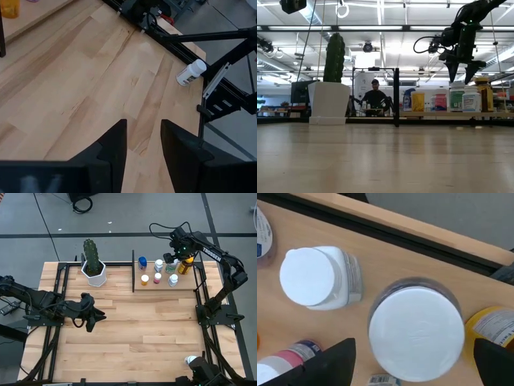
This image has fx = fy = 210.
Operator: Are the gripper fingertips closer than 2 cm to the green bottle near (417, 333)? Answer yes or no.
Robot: yes
